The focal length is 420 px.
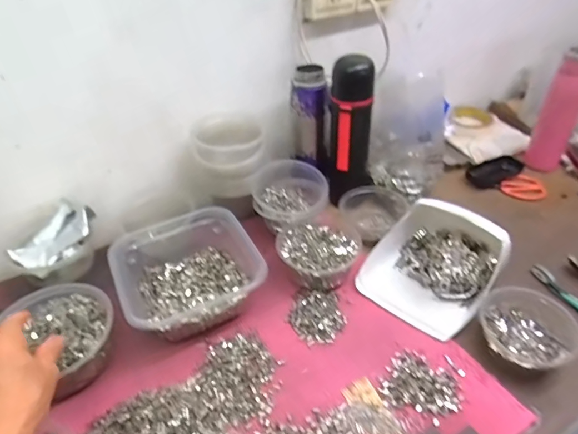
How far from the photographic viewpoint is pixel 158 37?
1.892ft

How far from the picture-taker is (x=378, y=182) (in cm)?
72.0

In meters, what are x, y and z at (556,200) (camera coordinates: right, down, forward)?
(0.474, -0.030, 0.749)

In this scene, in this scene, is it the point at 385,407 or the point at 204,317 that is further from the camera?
the point at 204,317

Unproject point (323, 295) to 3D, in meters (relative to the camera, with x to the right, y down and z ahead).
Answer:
(0.046, 0.104, 0.560)

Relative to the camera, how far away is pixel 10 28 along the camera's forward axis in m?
0.503

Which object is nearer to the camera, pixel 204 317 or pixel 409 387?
pixel 409 387

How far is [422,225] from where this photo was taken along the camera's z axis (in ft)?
2.156

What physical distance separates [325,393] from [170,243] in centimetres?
32.2

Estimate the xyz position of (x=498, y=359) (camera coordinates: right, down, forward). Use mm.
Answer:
(250, 170, 504)

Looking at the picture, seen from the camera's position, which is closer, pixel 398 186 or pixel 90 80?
pixel 90 80

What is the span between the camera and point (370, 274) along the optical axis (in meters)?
0.593

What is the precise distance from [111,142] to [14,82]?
0.452 ft

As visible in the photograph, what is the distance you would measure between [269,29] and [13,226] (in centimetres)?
48.3

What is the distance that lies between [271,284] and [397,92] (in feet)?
1.175

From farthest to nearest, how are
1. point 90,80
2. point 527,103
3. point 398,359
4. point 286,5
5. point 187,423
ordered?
point 527,103, point 286,5, point 90,80, point 398,359, point 187,423

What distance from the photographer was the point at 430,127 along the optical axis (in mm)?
689

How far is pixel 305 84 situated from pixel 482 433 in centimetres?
51.7

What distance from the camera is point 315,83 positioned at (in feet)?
2.192

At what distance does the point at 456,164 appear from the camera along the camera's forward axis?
81.9 centimetres

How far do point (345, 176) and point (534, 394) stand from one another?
1.326ft

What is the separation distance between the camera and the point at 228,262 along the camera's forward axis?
23.92 inches

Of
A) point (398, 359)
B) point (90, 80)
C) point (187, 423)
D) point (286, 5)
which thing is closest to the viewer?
point (187, 423)
